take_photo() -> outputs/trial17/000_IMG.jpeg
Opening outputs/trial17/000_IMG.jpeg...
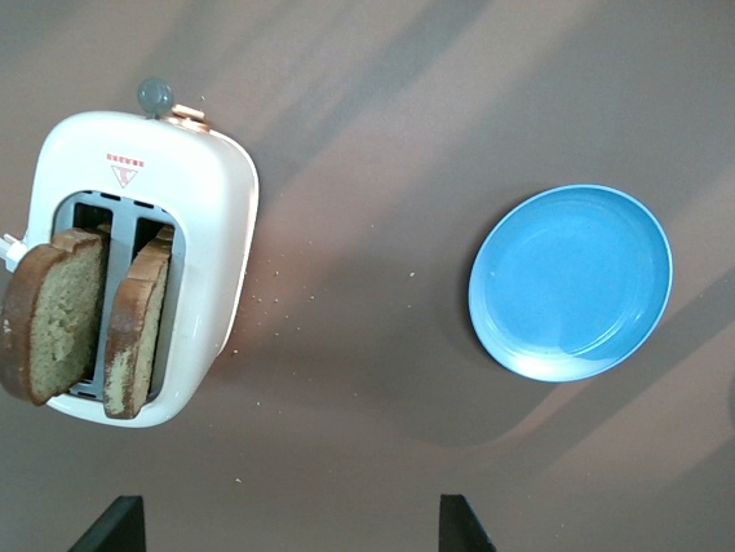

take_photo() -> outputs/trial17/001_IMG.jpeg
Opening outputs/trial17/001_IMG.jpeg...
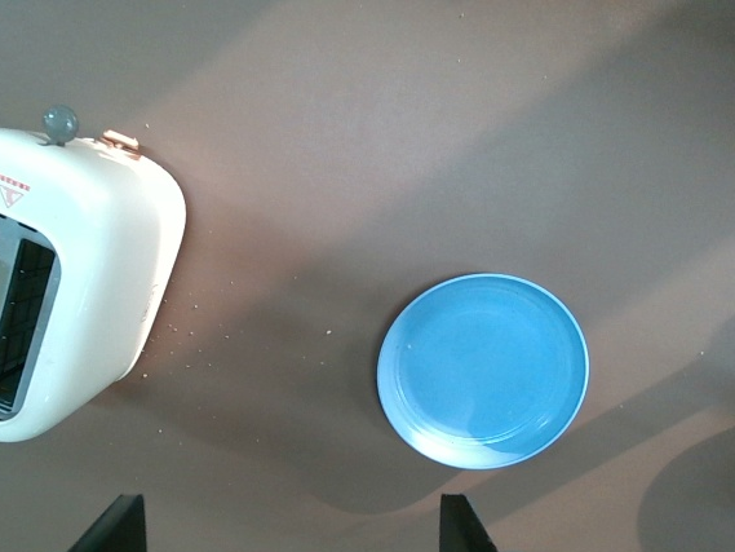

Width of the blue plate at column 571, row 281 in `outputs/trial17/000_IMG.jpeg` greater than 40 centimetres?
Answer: no
